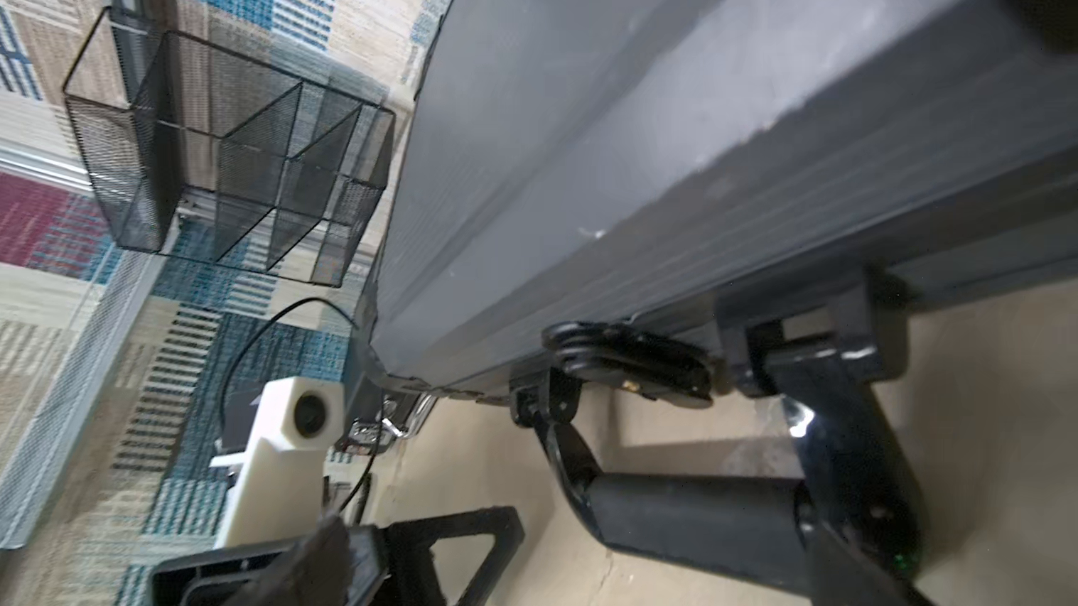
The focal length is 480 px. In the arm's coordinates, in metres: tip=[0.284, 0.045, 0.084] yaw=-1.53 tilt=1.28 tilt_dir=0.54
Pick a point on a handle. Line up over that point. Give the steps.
Handle: at (688, 511)
Going straight down, the gripper lands at: (758, 552)
Gap right in the image ≈ -0.021 m
Gap up in the image ≈ 0.010 m
Image right, in the arm's axes = (cos(yaw), sin(yaw)) = (cos(-1.53), sin(-1.53)) = (0.041, -0.999)
Image up, in the arm's axes = (-sin(yaw), cos(yaw)) = (0.999, 0.041)
Move = gap right × image right + gap up × image up = -0.021 × (0.041, -0.999) + 0.010 × (0.999, 0.041) = (0.009, 0.021) m
New position = tip + move = (0.284, 0.045) + (0.009, 0.021) = (0.293, 0.066) m
Distance to move = √(0.009² + 0.021²) = 0.023 m
Lined up before moving (within 0.02 m)? 0.023 ≥ 0.02, so no
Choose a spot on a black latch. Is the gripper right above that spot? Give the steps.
Black latch: at (629, 366)
Going straight down, the gripper lands at: (758, 552)
Gap right in the image ≈ -0.007 m
Gap up in the image ≈ 0.040 m
Image right, in the arm's axes = (cos(yaw), sin(yaw)) = (cos(-1.53), sin(-1.53)) = (0.041, -0.999)
Image up, in the arm's axes = (-sin(yaw), cos(yaw)) = (0.999, 0.041)
Move = gap right × image right + gap up × image up = -0.007 × (0.041, -0.999) + 0.040 × (0.999, 0.041) = (0.040, 0.009) m
New position = tip + move = (0.284, 0.045) + (0.040, 0.009) = (0.324, 0.054) m
Distance to move = √(0.040² + 0.009²) = 0.041 m
Lined up (within 0.02 m)? 0.041 ≥ 0.02, so no
